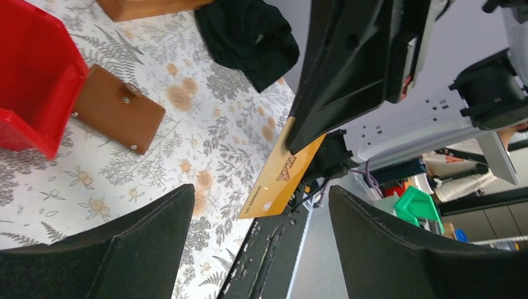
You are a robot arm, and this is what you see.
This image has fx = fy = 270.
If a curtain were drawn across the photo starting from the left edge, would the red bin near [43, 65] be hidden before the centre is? yes
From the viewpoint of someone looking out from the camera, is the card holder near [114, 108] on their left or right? left
